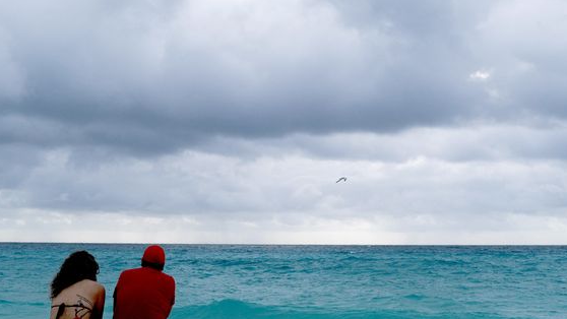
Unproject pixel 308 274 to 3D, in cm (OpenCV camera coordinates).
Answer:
(120, 558, 2979)

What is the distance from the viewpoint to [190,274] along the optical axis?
31.0m

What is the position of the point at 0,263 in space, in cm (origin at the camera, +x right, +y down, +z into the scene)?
(-1698, 626, 3666)

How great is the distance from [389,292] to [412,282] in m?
3.53

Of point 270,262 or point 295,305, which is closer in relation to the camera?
point 295,305

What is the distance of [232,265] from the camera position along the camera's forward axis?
125 ft

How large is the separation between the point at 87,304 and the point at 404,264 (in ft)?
98.9

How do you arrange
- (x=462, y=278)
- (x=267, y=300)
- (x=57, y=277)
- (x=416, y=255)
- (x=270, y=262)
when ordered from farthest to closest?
(x=416, y=255) > (x=270, y=262) > (x=462, y=278) > (x=267, y=300) > (x=57, y=277)

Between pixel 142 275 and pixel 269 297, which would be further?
pixel 269 297

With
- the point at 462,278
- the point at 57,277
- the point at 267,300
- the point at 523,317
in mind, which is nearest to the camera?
the point at 57,277

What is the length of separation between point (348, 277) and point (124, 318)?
824 inches

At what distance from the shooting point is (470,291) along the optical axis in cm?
2242

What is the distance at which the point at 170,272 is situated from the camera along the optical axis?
32.2 metres

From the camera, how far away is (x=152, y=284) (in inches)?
285

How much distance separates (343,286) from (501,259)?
25281 millimetres

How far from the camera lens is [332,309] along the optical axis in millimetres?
17855

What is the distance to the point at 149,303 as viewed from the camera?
727cm

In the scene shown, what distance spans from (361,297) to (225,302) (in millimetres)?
4655

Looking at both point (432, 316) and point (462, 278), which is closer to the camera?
point (432, 316)

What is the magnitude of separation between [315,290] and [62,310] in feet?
54.1

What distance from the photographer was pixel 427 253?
61.6m

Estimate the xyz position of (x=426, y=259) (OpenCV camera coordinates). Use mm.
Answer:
(9796, 6887, 42546)

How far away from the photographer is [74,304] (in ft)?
23.2
